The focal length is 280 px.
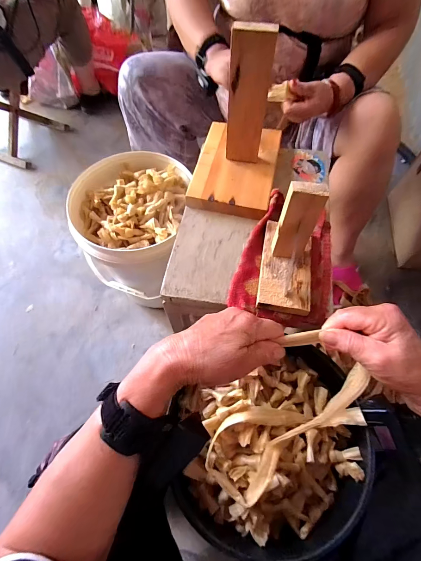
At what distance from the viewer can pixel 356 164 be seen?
0.650m

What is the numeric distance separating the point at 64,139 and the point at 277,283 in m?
1.346

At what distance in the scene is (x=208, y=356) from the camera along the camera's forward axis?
0.247 meters

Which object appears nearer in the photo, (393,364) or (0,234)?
(393,364)

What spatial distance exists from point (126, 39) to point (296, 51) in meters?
1.039

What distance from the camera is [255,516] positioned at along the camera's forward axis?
1.301ft

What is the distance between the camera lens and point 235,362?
0.247m

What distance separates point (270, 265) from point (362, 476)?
330 mm

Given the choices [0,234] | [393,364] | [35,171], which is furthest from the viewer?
[35,171]

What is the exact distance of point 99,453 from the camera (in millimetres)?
238

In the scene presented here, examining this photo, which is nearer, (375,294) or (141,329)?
(141,329)

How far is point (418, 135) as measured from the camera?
1246 mm

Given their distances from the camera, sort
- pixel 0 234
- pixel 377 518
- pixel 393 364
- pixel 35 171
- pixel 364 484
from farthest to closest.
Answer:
1. pixel 35 171
2. pixel 0 234
3. pixel 364 484
4. pixel 377 518
5. pixel 393 364

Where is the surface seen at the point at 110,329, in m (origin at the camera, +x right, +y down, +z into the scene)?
(-0.308, 0.150, 0.871)

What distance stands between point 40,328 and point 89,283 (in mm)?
199

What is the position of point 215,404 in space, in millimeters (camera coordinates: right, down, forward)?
(8, 198, 452)

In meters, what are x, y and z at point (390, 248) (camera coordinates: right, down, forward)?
(0.656, -0.115, 1.031)

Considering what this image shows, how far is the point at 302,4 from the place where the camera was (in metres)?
0.563

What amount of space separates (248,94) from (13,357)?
3.003 feet

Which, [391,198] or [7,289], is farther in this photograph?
[391,198]

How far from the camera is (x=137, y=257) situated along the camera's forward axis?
0.606 metres

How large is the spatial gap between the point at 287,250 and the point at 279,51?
0.501 metres

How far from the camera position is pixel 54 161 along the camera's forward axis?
1218 millimetres
